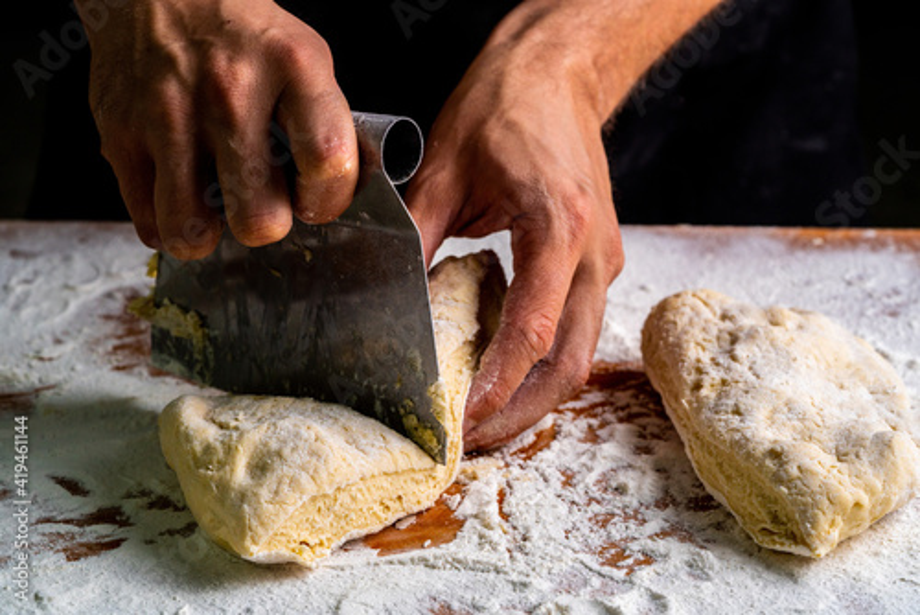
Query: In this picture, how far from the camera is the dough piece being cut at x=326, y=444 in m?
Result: Roughly 0.547 metres
